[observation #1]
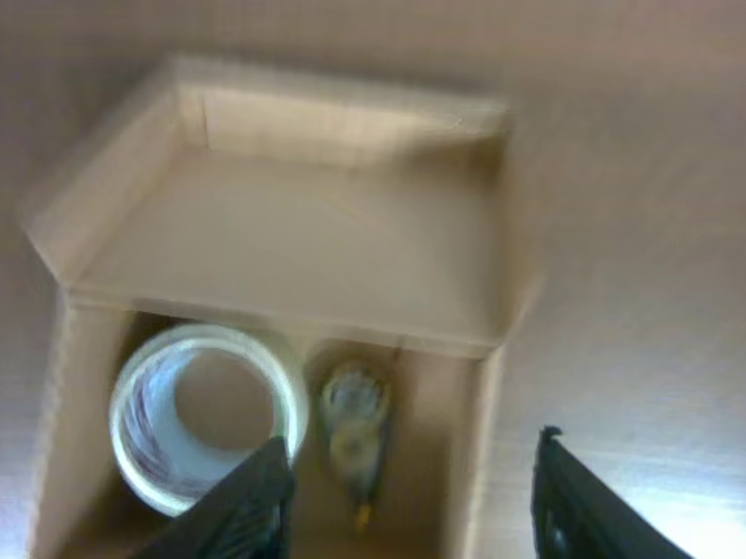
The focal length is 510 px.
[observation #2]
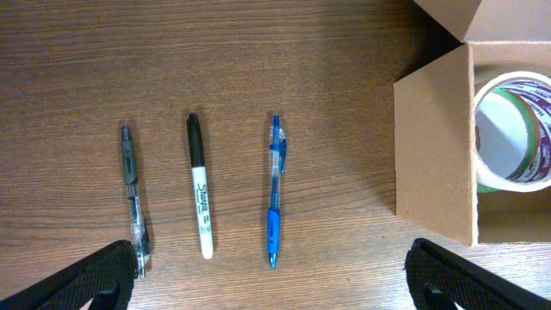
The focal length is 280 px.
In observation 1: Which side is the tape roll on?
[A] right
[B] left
B
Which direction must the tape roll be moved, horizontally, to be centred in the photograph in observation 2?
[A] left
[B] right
A
